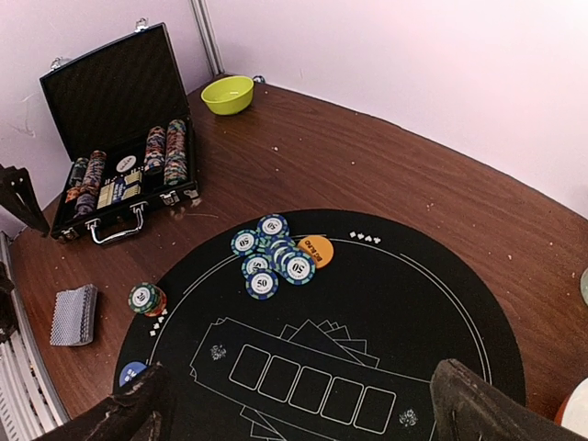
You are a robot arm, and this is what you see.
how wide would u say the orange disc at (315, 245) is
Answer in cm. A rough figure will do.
3 cm
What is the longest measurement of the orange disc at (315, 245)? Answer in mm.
44 mm
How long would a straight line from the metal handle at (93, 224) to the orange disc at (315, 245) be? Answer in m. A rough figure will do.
0.37 m
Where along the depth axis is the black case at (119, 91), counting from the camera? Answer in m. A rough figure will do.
0.53 m
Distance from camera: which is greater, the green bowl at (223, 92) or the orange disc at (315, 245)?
The green bowl
